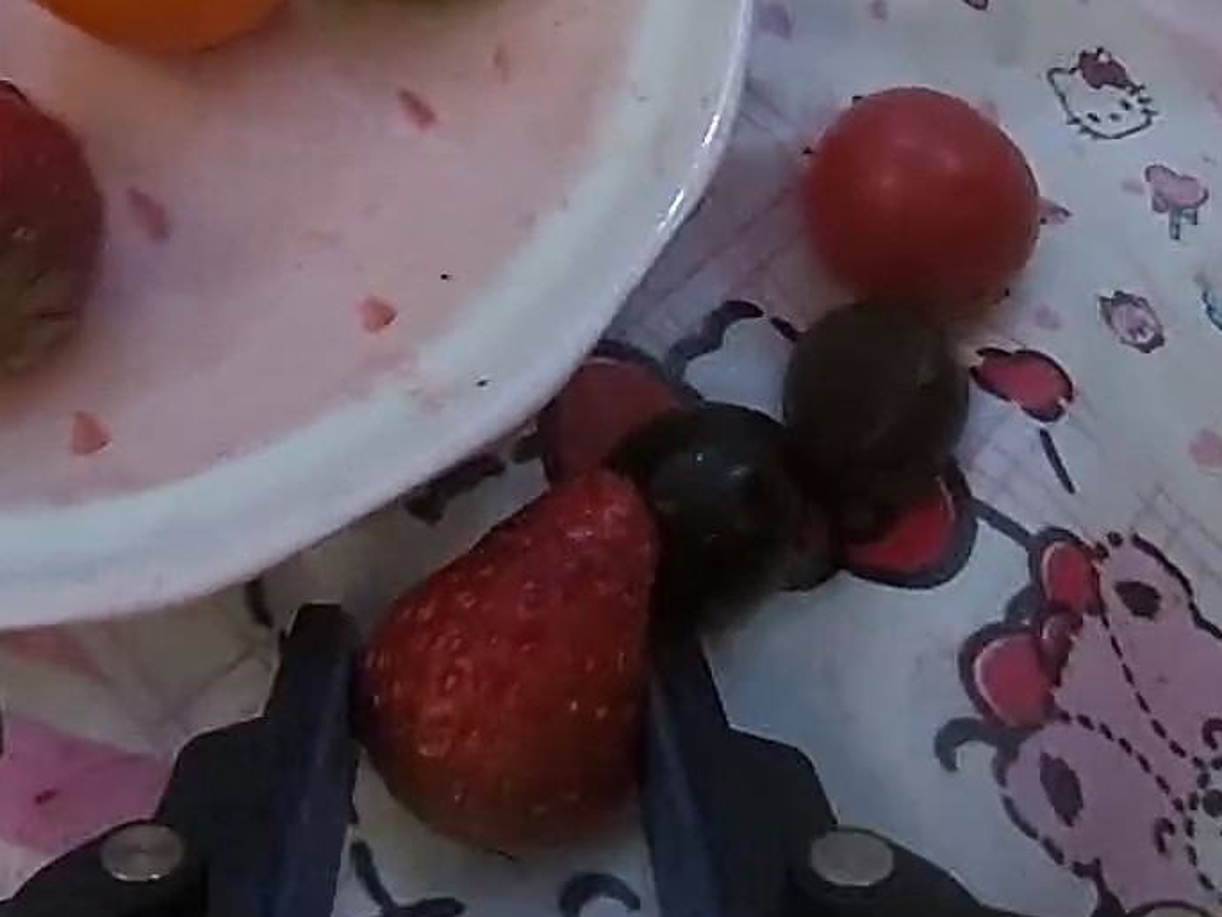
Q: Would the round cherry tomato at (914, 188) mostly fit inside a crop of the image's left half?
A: No
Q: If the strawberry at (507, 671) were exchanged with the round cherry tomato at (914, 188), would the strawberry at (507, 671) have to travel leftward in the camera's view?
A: No
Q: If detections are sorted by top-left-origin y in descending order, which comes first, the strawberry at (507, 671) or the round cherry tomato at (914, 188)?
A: The strawberry
